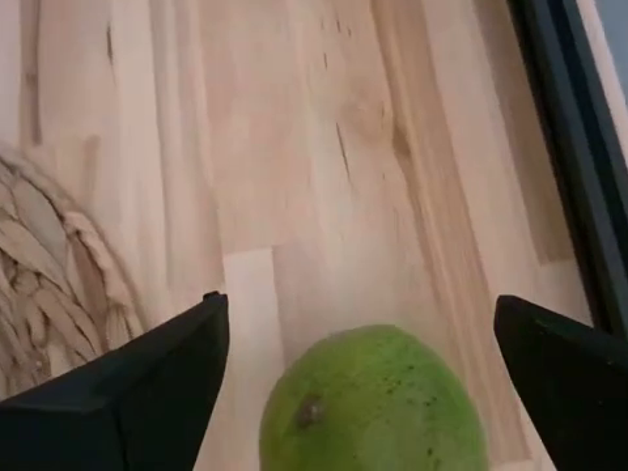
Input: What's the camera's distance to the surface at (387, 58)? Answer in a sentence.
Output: The z-distance from the camera to the surface at (387, 58) is 21.1 cm.
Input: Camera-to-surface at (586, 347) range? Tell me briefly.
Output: The surface at (586, 347) sits 7.3 cm from the camera.
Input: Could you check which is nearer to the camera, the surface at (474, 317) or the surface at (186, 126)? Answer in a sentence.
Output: Of the surface at (186, 126) and the surface at (474, 317), the one nearer the lens is the surface at (474, 317).
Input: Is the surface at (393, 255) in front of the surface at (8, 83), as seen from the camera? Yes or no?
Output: Yes
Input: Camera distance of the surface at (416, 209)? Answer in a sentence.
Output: The photo places the surface at (416, 209) at a depth of 19.4 cm.
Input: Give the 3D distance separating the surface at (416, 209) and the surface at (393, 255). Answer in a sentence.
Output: Measured point to point, the surface at (416, 209) and the surface at (393, 255) are 2.4 cm apart.
